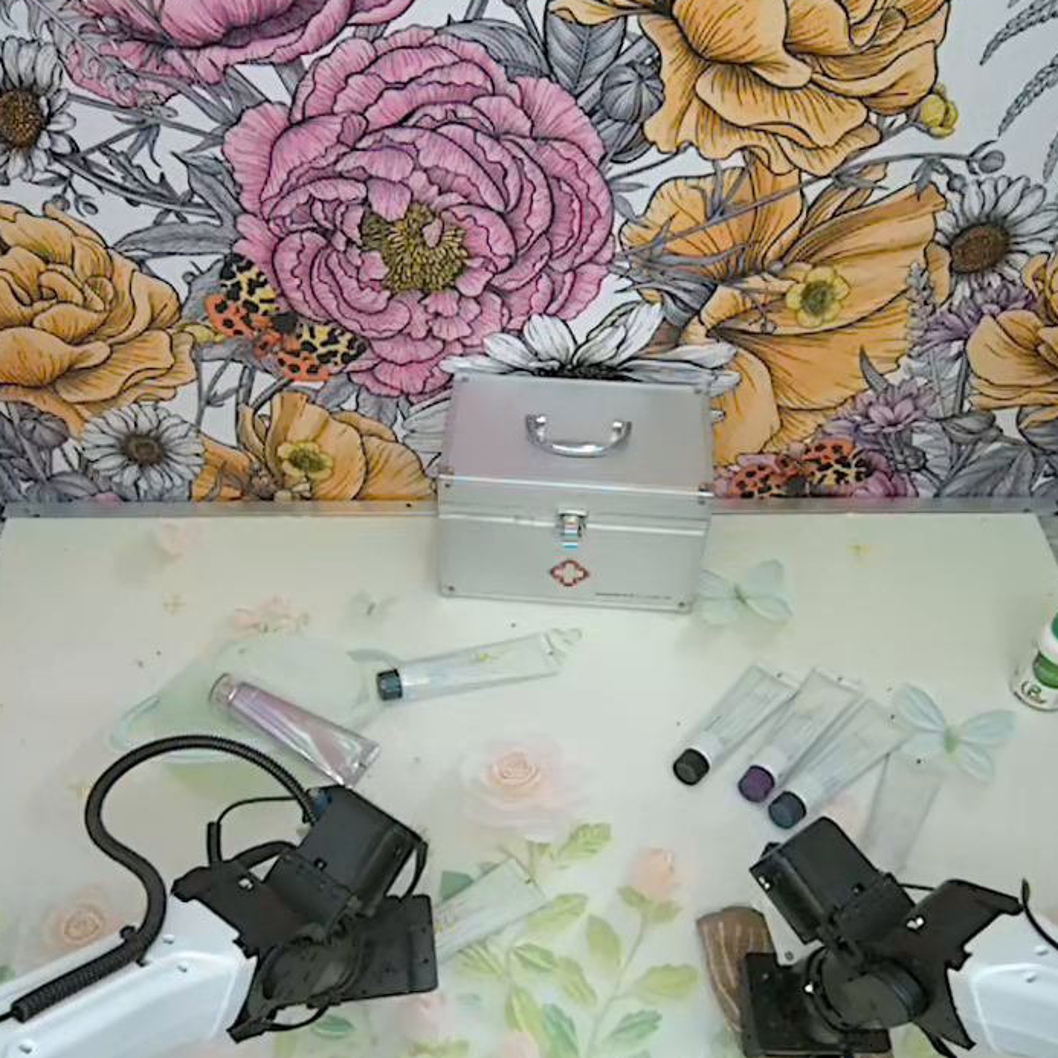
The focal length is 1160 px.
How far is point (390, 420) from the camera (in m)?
1.19
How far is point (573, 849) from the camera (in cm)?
98.3
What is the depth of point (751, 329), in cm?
110.5
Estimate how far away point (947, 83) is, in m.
0.92
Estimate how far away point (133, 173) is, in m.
0.98
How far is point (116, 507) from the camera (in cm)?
127.0
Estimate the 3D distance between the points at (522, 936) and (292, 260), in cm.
62.7
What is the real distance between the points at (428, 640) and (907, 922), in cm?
57.6
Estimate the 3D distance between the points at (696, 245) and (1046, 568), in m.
0.51
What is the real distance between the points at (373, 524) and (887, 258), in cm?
57.3
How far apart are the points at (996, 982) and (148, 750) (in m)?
0.53
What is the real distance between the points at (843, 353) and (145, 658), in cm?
73.3
